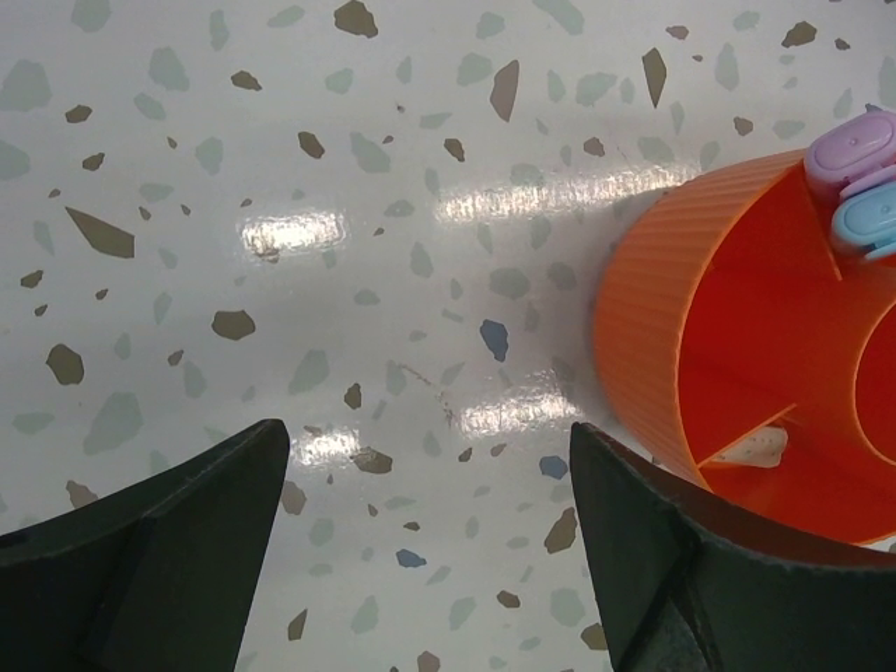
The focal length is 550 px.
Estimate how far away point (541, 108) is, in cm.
25.5
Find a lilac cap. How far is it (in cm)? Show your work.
Position in the image: (854, 150)
Endpoints: (837, 126), (868, 176)
Size in the image = √((868 - 837)² + (176 - 126)²) = 59 px
Real size ≈ 1.6 cm
Depth = focal length · real size / size in the image = 550 · 1.6 / 59 = 14.9 cm
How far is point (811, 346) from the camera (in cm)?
17.3
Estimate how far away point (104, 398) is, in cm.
24.6
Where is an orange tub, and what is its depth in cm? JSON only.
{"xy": [735, 329], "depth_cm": 21.4}
